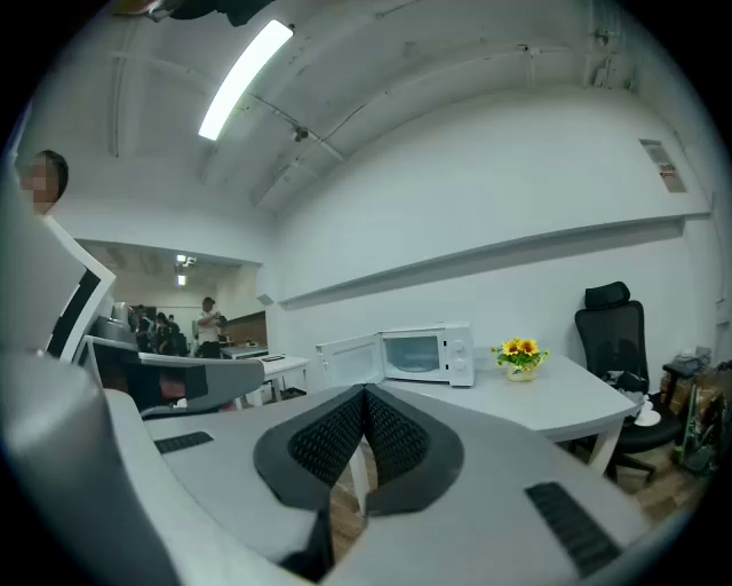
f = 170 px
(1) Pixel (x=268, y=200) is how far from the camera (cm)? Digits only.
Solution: 244
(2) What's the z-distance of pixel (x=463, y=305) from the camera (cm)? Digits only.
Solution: 127
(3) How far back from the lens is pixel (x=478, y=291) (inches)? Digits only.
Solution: 48
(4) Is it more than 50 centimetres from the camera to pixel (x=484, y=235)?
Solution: Yes
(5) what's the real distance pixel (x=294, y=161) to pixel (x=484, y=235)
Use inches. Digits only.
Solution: 88
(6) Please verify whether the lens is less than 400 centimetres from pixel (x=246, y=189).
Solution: Yes
